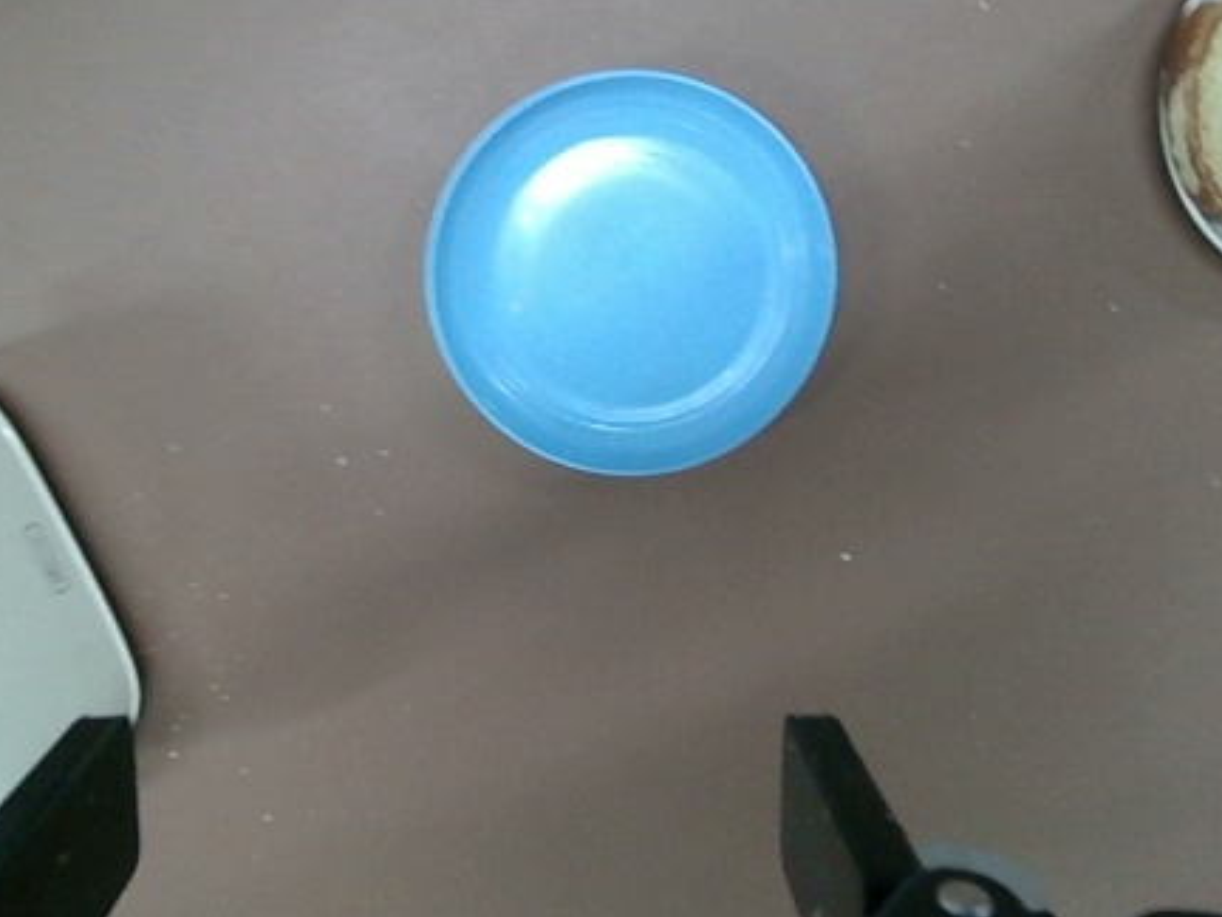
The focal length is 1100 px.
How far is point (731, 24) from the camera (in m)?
0.535
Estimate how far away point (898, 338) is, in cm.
55.4
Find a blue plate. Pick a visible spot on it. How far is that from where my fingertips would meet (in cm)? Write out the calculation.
Where the fingertips would meet: pixel (463, 738), depth ≈ 16.4 cm
Blue plate: pixel (632, 253), depth ≈ 54.6 cm
Forward = object depth - fingertip depth = 54.6 - 16.4 = 38.2 cm
Right of the fingertips ≈ 6.0 cm
Down from the fingertips ≈ -9.7 cm
Total distance = √(forward² + right² + down²) = √(38.2² + 6.0² + (-9.7)²) = 39.9 cm
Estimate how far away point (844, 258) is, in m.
0.550
